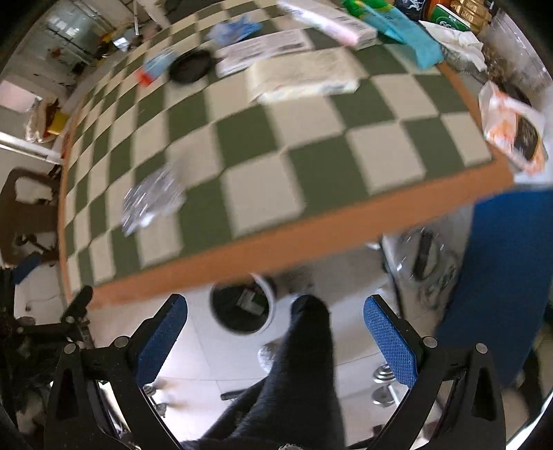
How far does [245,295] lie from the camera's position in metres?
0.82

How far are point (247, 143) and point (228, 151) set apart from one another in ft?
0.07

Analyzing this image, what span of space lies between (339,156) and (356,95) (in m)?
0.09

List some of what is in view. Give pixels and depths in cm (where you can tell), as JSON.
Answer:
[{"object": "orange snack bag", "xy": [514, 131]}, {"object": "white trash bin", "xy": [242, 308], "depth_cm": 83.2}, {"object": "blue chair", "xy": [504, 276]}, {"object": "black round lid", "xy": [191, 65], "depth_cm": 24.8}]

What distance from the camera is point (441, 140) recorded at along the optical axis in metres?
0.18

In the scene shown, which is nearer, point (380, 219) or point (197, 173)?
point (380, 219)

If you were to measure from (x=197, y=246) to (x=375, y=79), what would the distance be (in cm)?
30.5

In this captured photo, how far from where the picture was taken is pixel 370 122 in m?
0.20

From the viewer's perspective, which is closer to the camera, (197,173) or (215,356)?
(197,173)

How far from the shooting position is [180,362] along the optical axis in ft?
3.30

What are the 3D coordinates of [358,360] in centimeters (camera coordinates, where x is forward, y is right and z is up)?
(83.0, 40.5, -59.6)

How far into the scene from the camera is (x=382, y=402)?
0.70 metres

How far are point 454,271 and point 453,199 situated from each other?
37.7cm

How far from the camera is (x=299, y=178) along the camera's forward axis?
207 mm

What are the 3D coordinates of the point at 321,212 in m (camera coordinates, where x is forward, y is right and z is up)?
(0.202, 0.046, 0.023)

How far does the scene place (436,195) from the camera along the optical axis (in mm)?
179

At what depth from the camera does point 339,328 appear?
0.86 meters

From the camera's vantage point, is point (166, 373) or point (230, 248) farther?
point (166, 373)
